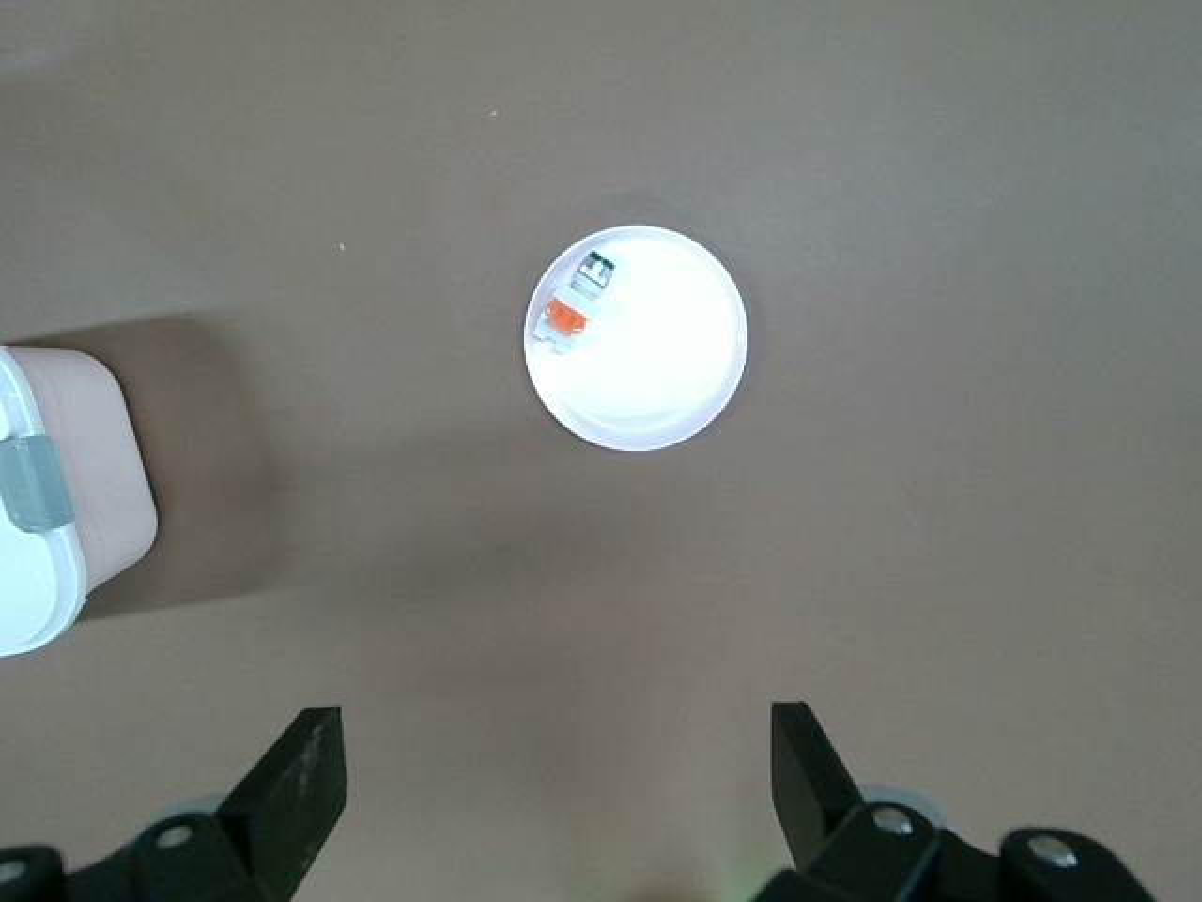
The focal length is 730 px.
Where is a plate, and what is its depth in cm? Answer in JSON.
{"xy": [652, 367], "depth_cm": 61.4}
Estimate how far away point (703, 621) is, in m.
0.657
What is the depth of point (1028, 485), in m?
0.627
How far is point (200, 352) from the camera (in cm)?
62.6
